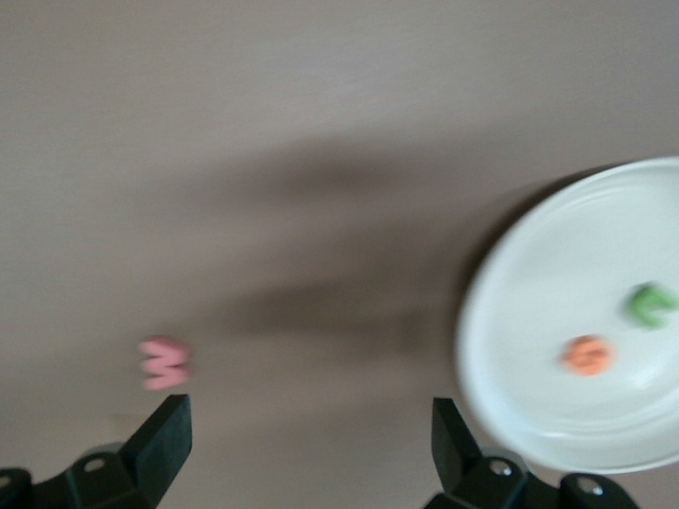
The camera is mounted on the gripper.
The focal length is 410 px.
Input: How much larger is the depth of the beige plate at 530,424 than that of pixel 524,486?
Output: Something like 6.6 in.
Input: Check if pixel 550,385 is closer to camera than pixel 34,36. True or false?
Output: false
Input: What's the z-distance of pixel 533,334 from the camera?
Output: Around 10.1 in.
